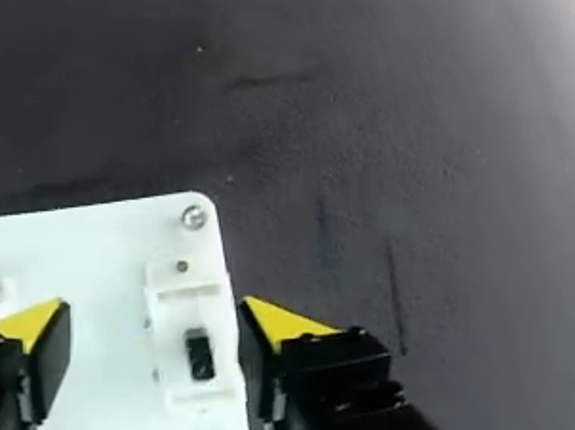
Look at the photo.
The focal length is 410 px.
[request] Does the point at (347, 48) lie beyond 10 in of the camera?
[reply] no
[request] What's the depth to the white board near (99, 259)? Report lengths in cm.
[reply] It's about 14.5 cm away.
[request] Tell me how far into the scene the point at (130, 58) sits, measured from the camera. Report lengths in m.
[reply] That's 0.163 m.
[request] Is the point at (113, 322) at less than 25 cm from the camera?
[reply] yes
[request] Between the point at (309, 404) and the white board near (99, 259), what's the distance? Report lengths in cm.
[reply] It's about 10.5 cm.
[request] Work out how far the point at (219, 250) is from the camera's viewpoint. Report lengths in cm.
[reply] Close to 16.0 cm.
